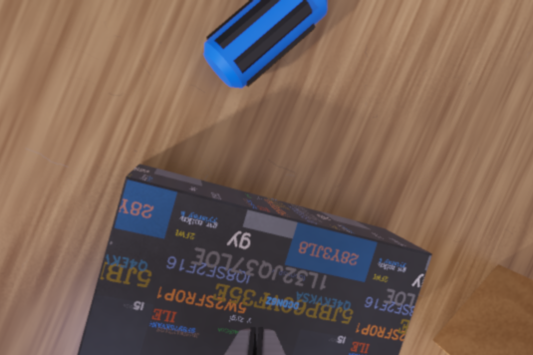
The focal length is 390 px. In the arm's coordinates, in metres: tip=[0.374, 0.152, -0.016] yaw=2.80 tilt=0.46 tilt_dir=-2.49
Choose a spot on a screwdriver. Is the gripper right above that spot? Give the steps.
Screwdriver: pixel (259, 37)
Spot straight below the gripper: (251, 319)
Gap right in the image ≈ 0.007 m
Gap up in the image ≈ 0.097 m
Image right, in the arm's axes = (cos(yaw), sin(yaw)) = (cos(2.80), sin(2.80)) = (-0.942, 0.335)
Image up, in the arm's axes = (-sin(yaw), cos(yaw)) = (-0.335, -0.942)
Move = gap right * image right + gap up * image up = 0.007 * (-0.942, 0.335) + 0.097 * (-0.335, -0.942) = (-0.039, -0.089) m
Target = tip + move = (0.374, 0.152) + (-0.039, -0.089) = (0.335, 0.063) m
Distance to move = sqrt((-0.039)^2 + (-0.089)^2) = 0.097 m
Lined up (within 0.02 m)? 0.097 >= 0.02, so no
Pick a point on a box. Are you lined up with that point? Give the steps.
Box: pixel (245, 275)
Spot straight below the gripper: (251, 319)
Gap right in the image ≈ -0.002 m
Gap up in the image ≈ 0.015 m
Image right, in the arm's axes = (cos(yaw), sin(yaw)) = (cos(2.80), sin(2.80)) = (-0.942, 0.335)
Image up, in the arm's axes = (-sin(yaw), cos(yaw)) = (-0.335, -0.942)
Move = gap right * image right + gap up * image up = -0.002 * (-0.942, 0.335) + 0.015 * (-0.335, -0.942) = (-0.003, -0.015) m
Target = tip + move = (0.374, 0.152) + (-0.003, -0.015) = (0.371, 0.137) m
Distance to move = sqrt((-0.003)^2 + (-0.015)^2) = 0.015 m
Lined up (within 0.02 m)? 0.015 < 0.02, so yes
